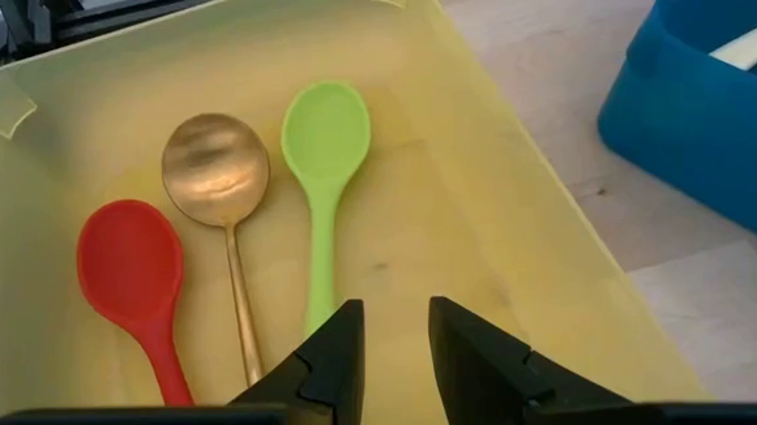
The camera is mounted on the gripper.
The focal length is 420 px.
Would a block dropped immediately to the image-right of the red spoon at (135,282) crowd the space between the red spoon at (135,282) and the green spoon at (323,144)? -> yes
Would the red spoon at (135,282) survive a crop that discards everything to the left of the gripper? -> no
